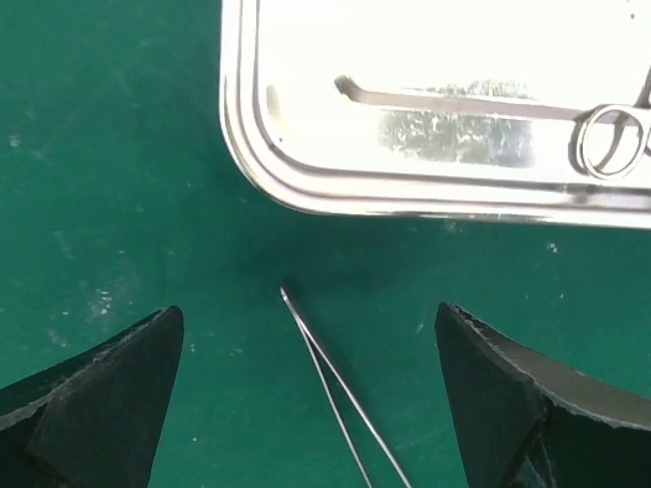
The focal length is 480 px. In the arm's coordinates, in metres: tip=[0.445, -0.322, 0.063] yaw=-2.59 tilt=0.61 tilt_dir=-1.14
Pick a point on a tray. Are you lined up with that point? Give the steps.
Tray: pixel (412, 73)
Spot straight below the gripper: (305, 268)
Offset right in the picture ≈ 0.039 m
Offset up in the picture ≈ 0.073 m
Picture right, in the arm's axes = (cos(yaw), sin(yaw)) = (cos(-2.59), sin(-2.59)) = (-0.852, -0.524)
Picture up, in the arm's axes = (-sin(yaw), cos(yaw)) = (0.524, -0.852)
Move = offset right × picture right + offset up × picture up = 0.039 × (-0.852, -0.524) + 0.073 × (0.524, -0.852) = (0.005, -0.083) m
Target = tip + move = (0.445, -0.322) + (0.005, -0.083) = (0.450, -0.405) m
Distance to move = √(0.005² + (-0.083)²) = 0.083 m
Lined up (within 0.02 m)? 0.083 ≥ 0.02, so no
